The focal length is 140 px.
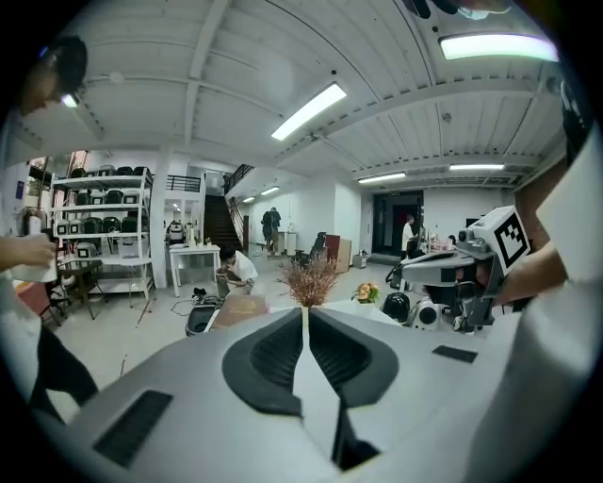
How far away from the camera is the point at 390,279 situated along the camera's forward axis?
2.748m

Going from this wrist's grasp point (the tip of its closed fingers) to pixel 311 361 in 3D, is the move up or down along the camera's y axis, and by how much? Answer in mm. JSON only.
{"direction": "down", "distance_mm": 268}

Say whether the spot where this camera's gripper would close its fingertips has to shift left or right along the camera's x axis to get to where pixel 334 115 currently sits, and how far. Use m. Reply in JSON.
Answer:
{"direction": "right", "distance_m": 0.460}

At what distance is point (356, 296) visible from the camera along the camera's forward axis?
54.4cm

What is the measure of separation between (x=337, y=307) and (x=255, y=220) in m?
4.950

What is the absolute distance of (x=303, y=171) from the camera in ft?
12.212

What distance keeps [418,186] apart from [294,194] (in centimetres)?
386.0

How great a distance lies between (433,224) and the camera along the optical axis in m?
3.355

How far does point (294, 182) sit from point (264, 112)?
2689mm

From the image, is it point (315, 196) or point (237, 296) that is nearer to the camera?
point (237, 296)

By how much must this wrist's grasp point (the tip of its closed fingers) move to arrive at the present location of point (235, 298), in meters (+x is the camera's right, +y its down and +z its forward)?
(-0.264, 0.166, 0.380)

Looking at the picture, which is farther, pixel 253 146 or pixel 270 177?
pixel 270 177

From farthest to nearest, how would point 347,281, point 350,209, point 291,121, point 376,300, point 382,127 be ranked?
point 350,209
point 347,281
point 382,127
point 291,121
point 376,300

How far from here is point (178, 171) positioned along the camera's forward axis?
3.121 metres

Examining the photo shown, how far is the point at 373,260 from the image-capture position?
445.6 centimetres

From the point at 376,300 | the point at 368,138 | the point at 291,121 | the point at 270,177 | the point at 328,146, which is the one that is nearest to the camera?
the point at 376,300

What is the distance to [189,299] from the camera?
1.721 m

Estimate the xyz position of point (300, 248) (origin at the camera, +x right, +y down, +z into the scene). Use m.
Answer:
(-0.074, 0.222, 4.164)

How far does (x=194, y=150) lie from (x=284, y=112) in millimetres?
1842

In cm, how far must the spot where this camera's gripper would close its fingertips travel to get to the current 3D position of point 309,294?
34.3

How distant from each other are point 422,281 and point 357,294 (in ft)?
1.403

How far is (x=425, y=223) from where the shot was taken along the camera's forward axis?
3.544m

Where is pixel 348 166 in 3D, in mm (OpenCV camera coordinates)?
(1205, -1976, 3421)

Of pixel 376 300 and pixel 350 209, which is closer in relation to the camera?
pixel 376 300

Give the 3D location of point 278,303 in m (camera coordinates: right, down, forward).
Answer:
(-0.362, 0.933, 2.012)

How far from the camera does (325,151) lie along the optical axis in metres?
2.721

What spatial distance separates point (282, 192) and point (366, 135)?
3.224 m
